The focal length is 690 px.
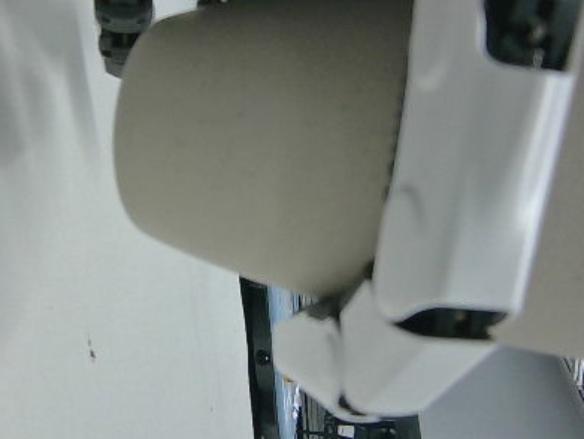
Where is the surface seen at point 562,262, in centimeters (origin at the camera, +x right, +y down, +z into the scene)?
(3.6, 0.6, 9.7)

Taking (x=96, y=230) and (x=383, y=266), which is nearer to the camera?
(x=383, y=266)

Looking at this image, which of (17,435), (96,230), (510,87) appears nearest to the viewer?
(510,87)

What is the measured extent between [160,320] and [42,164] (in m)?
0.163

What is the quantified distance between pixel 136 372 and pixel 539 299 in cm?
27.3

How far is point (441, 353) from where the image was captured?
3.61 inches

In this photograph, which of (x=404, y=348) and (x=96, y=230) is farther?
(x=96, y=230)

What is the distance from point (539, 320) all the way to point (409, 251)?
2.6 cm

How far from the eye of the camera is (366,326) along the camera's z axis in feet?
0.322

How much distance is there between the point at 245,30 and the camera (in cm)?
11.4

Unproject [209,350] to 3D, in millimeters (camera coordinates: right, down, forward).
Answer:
(-60, 94, 506)

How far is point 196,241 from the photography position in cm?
12.6

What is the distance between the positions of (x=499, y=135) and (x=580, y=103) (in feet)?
0.071

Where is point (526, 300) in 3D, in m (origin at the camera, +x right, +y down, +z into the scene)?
(0.032, 0.011, 0.100)

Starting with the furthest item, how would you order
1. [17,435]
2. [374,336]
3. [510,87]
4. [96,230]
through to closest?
[96,230], [17,435], [374,336], [510,87]

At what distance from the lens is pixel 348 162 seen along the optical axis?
0.107 meters

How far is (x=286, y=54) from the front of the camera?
110mm

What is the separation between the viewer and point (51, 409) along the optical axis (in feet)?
0.812

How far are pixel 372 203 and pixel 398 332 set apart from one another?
0.074 ft

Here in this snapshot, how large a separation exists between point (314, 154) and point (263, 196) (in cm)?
1.2

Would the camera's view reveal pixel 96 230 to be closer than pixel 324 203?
No

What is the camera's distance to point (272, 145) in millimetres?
111

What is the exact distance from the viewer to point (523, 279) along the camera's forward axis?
0.086 meters
